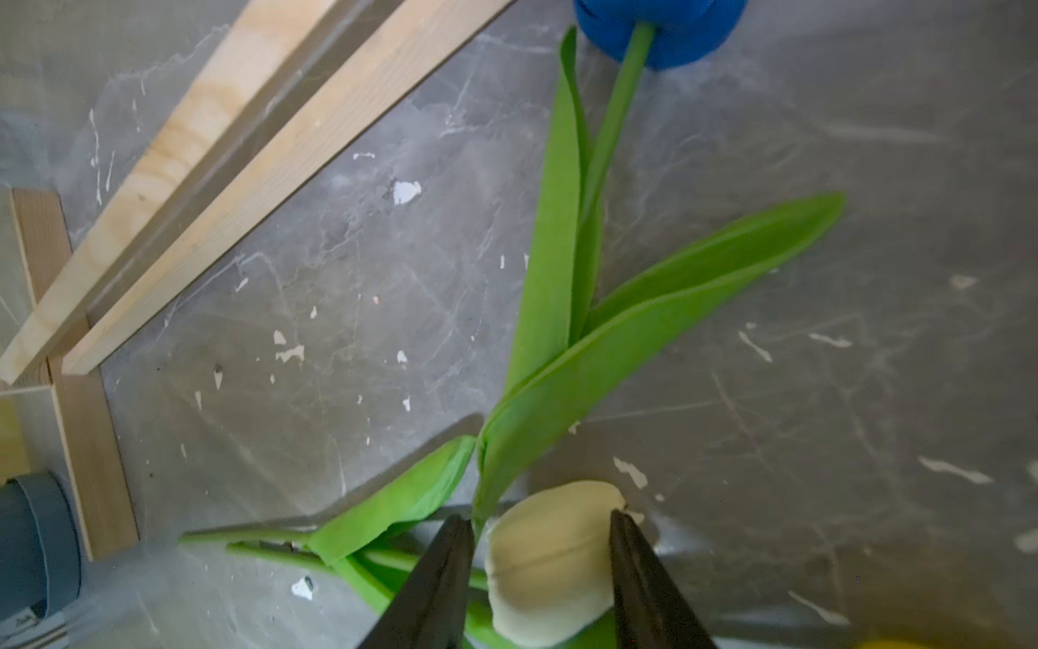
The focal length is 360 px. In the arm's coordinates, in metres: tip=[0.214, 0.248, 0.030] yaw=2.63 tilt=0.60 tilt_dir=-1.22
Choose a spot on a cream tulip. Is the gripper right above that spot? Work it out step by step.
Cream tulip: at (550, 561)
Spot straight below the gripper: (537, 529)
Error right in the picture ≈ 0.004 m
Error up in the picture ≈ -0.006 m
Picture right, in the arm's axes = (cos(yaw), sin(yaw)) = (cos(2.63), sin(2.63)) = (-0.872, 0.490)
Picture up, in the arm's axes = (-sin(yaw), cos(yaw)) = (-0.490, -0.872)
Move = error right * picture right + error up * picture up = 0.004 * (-0.872, 0.490) + (-0.006) * (-0.490, -0.872) = (-0.001, 0.007) m
Goal = tip + move = (0.214, 0.248) + (-0.001, 0.007) = (0.213, 0.255) m
Distance to move = sqrt((-0.001)^2 + 0.007^2) = 0.007 m
Lined up (within 0.02 m)? 0.007 < 0.02, so yes
